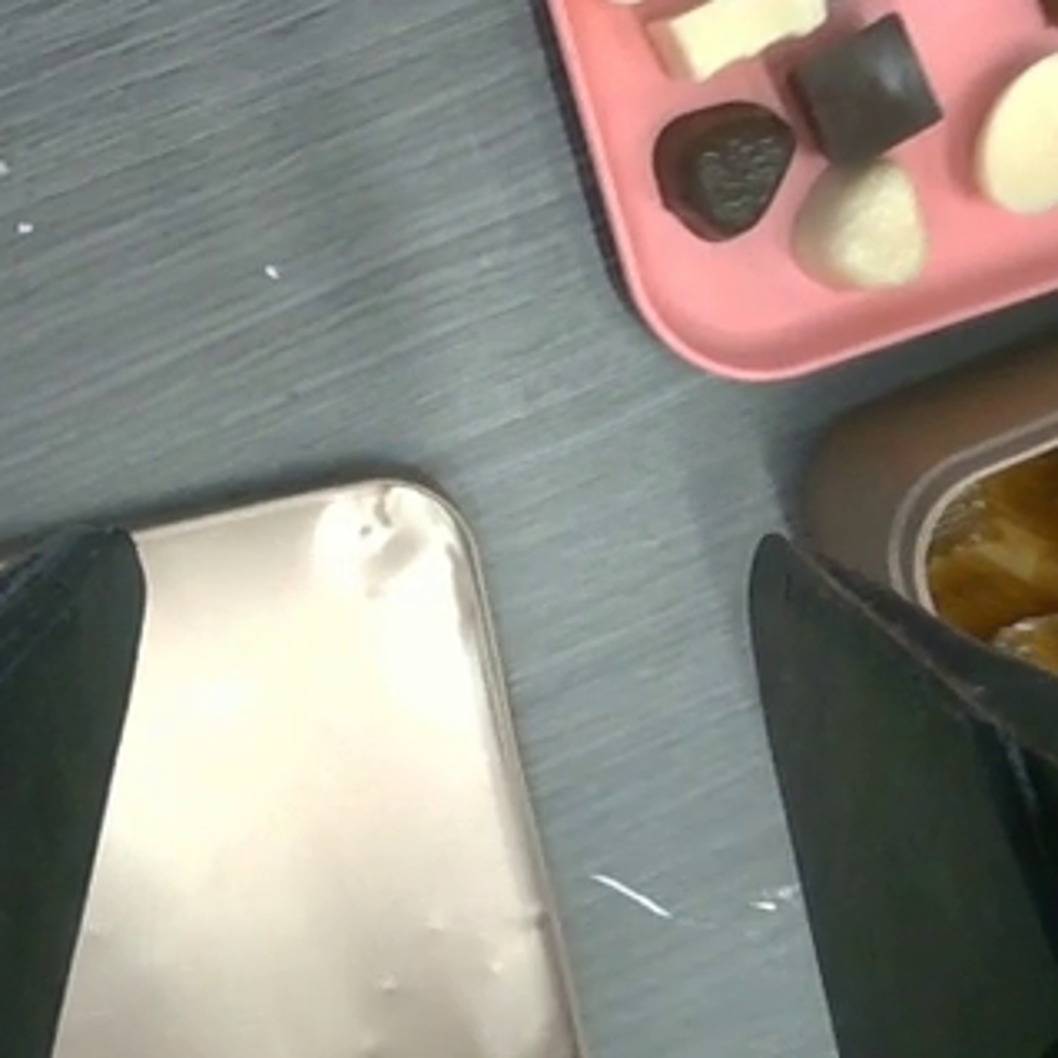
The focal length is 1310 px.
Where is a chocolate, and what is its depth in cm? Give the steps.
Position in the image: (863, 87)
Edge pixels: (806, 124), (921, 66)
Span in pixels = sqrt((921 - 806)^2 + (124 - 66)^2) = 129 px
Physical span: about 2.9 cm
Depth = focal length * physical span / span in pixels = 1310 * 2.9 / 129 = 29.4 cm
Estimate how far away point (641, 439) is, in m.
0.319
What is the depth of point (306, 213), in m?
0.299
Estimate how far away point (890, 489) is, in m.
0.282
